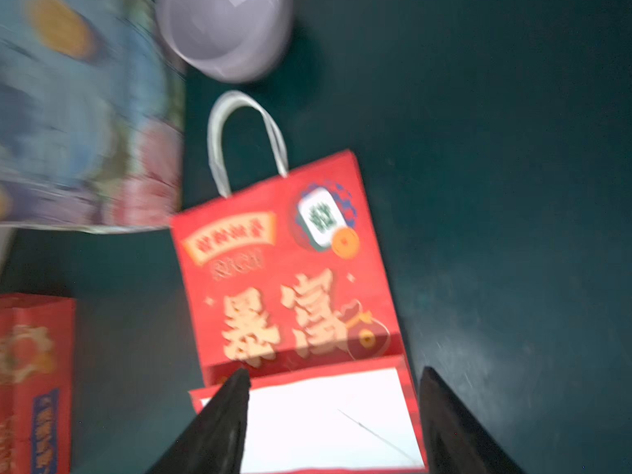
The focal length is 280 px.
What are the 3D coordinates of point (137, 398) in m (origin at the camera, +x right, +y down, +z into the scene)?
(-0.208, 0.176, 0.341)

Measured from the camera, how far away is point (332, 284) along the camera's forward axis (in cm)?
25.5

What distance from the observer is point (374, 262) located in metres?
0.243

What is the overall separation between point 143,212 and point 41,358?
230 mm

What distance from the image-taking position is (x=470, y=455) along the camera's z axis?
6.2 cm

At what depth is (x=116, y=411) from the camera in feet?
1.153

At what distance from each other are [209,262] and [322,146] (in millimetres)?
162

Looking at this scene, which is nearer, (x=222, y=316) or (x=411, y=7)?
(x=411, y=7)

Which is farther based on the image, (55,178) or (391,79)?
(391,79)

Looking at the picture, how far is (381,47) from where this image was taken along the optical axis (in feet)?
0.805

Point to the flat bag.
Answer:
(287,264)

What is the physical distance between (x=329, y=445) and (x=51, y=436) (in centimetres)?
34.4

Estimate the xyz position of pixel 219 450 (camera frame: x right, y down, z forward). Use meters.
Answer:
(-0.024, 0.050, 0.073)

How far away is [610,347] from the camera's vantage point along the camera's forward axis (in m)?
0.199

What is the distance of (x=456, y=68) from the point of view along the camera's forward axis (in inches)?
8.92

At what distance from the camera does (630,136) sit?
191 millimetres

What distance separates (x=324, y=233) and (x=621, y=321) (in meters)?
0.235

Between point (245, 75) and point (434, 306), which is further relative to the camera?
point (245, 75)
